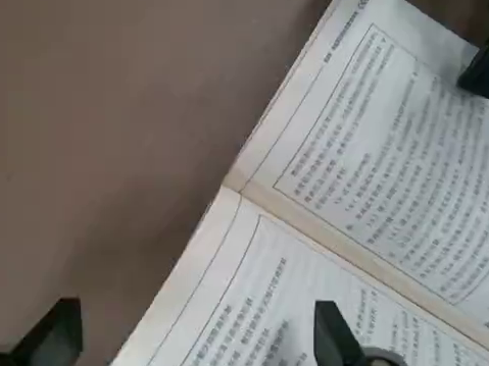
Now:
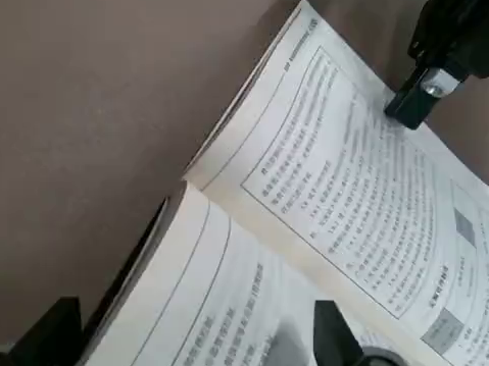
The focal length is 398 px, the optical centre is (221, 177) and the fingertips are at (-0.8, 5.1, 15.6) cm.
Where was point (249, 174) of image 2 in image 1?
[280, 176]
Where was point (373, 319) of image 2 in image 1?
[422, 303]
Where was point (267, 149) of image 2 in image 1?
[298, 150]
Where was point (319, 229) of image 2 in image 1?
[355, 222]
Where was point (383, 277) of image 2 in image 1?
[434, 267]
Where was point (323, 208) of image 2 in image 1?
[360, 202]
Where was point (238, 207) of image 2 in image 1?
[271, 206]
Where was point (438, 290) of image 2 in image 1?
out of view
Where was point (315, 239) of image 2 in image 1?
[352, 230]
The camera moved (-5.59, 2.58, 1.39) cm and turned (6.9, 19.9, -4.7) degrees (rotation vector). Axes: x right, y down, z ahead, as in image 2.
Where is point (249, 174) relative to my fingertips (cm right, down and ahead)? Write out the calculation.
Match in image 1: (280, 176)
Lens distortion: small
Corrected for the turn = (280, 176) rotated by (-6.9, -19.9, 4.7) degrees = (138, 224)
Parallax in x = 138 - 249 = -111 px
Pixels from centre = 138 - 221 = -83 px
Depth = (focal length * move right - pixels from centre * move ahead) / parallax = (398 * (-5.59) - (-83) * 1.39) / (-111) = (-2224.82 - (-115.37)) / (-111) = -2109.45 / (-111) = 19.0 cm
Right of the camera = (x - centre x) * depth / focal length = (249 - 221) * 19.0 / 398 = 1.3 cm
Down from the camera = (y - centre y) * depth / focal length = (174 - 177) * 19.0 / 398 = -0.1 cm
Offset = (right, down, depth) - fingertips = (1.3, -0.1, 19.0) - (-0.8, 5.1, 15.6) = (2.1, -5.2, 3.4) cm
If I closed now, would that point be between the fingertips? no
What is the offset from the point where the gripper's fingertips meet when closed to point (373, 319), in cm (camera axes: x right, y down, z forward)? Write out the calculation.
Match in image 1: (422, 303)
Lens distortion: small
Corrected for the turn = (422, 303) rotated by (-6.9, -19.9, 4.7) degrees = (262, 353)
Parallax in x = 262 - 373 = -111 px
Pixels from centre = 262 - 221 = 41 px
Depth = (focal length * move right - pixels from centre * move ahead) / parallax = (398 * (-5.59) - 41 * 1.39) / (-111) = (-2224.82 - 56.99) / (-111) = -2281.81 / (-111) = 20.6 cm
Right of the camera = (x - centre x) * depth / focal length = (373 - 221) * 20.6 / 398 = 7.9 cm
Down from the camera = (y - centre y) * depth / focal length = (319 - 177) * 20.6 / 398 = 7.3 cm
Offset = (right, down, depth) - fingertips = (7.9, 7.3, 20.6) - (-0.8, 5.1, 15.6) = (8.7, 2.2, 5.0) cm
If I closed now, would that point be between the fingertips? no
